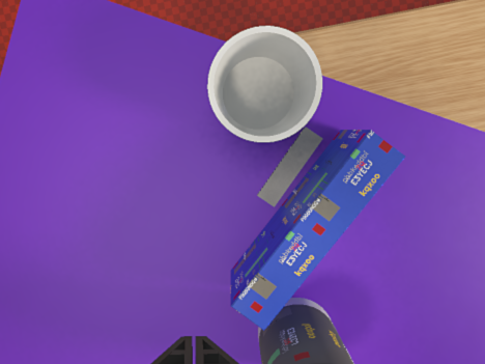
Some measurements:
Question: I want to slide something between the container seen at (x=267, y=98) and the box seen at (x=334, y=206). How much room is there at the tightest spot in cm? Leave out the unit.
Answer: 3

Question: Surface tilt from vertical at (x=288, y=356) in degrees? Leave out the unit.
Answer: 0

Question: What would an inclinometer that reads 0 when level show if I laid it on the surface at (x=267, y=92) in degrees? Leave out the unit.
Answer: 0

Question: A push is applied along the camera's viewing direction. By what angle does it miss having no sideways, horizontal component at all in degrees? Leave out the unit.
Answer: 7

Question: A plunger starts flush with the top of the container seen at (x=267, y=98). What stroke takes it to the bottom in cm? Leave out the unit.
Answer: 7

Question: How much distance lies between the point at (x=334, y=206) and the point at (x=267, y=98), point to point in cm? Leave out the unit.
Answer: 11

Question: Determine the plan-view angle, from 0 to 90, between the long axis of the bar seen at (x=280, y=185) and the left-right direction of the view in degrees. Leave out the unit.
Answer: 55

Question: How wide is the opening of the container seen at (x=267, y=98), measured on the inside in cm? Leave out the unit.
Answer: 7

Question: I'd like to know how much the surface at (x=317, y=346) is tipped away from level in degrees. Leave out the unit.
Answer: 90

